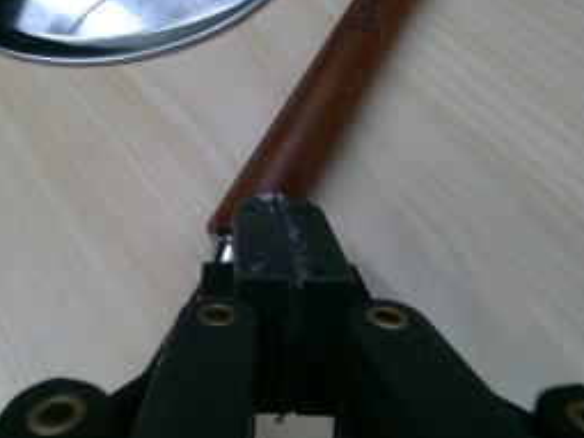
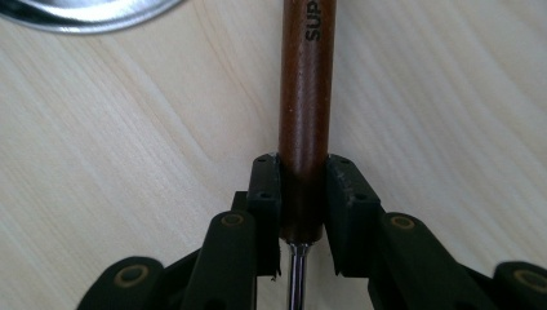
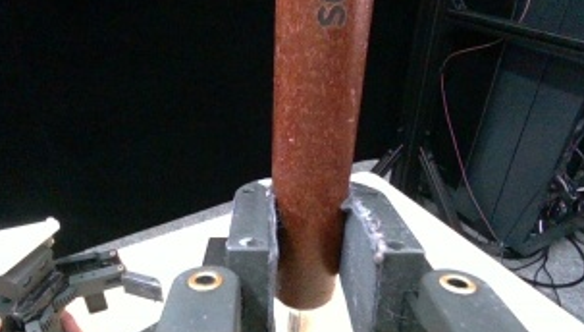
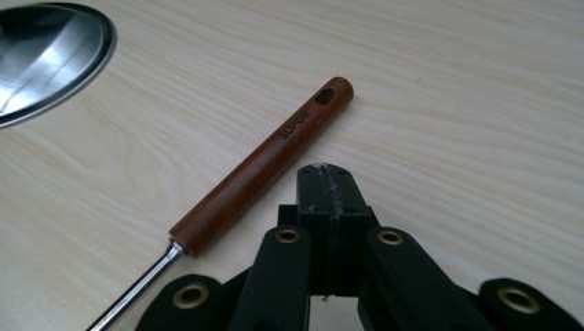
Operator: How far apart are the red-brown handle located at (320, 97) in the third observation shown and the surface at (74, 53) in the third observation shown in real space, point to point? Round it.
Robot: 0.86 m
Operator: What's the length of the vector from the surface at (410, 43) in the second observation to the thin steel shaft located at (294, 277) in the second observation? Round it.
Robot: 0.11 m
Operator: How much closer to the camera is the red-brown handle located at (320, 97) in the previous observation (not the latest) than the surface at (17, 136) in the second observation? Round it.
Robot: 0.04 m
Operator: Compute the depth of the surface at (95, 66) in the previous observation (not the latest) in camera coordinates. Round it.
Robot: 0.83 m
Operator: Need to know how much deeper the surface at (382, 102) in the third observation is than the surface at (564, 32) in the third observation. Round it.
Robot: 0.39 m
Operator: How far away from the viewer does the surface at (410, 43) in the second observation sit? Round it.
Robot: 0.12 m
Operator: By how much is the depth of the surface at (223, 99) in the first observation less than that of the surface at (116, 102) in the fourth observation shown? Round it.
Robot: 0.04 m
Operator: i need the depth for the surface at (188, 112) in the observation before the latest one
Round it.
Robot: 0.99 m
